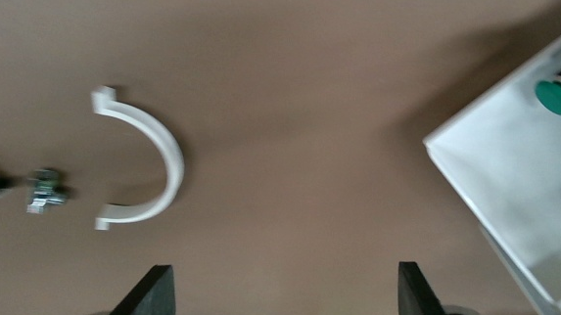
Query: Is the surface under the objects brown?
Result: Yes, it's brown.
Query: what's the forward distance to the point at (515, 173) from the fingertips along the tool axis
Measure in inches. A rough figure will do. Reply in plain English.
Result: About 12 inches, forward only.
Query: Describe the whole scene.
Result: A plain brown surface holds a white C-shaped piece on the left, with a small metallic-looking item near it. On the right is part of a white box-like container with something green in it. Two dark gripper fingertips show at the bottom edge.
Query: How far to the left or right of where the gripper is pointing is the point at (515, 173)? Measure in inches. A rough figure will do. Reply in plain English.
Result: 10 inches to the right to line up with the point at (515, 173).
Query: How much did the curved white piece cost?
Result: The photo can't show its price.
